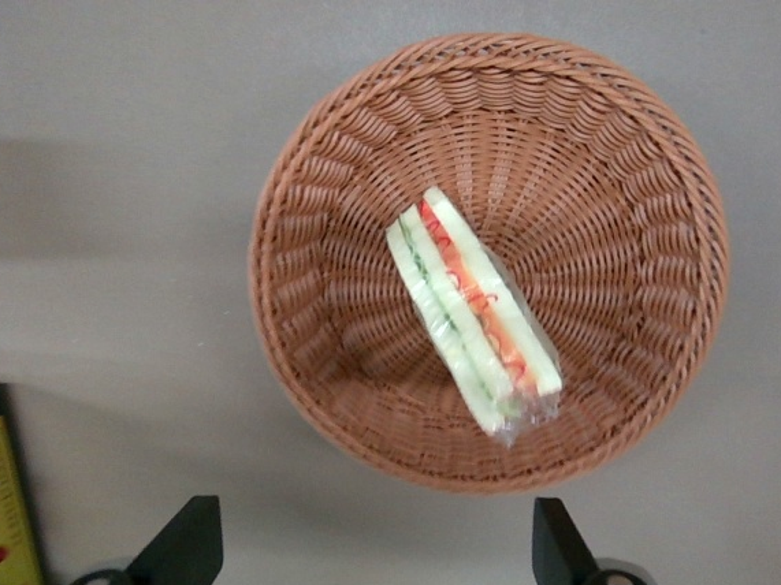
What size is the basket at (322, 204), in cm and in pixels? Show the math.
True span ≈ 28.7 cm
Edge pixels: (250, 263), (726, 263)
Apparent span = 726 - 250 = 476 px
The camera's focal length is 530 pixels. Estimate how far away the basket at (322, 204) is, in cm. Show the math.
Distance from the camera = focal length × true span / apparent span = 530 × 28.7 / 476 = 32.0 cm
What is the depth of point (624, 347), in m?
0.372
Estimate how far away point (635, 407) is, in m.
0.356
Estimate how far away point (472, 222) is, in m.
0.353
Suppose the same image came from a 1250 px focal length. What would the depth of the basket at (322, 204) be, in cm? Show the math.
Distance from the camera = focal length × true span / apparent span = 1250 × 28.7 / 476 = 75.4 cm
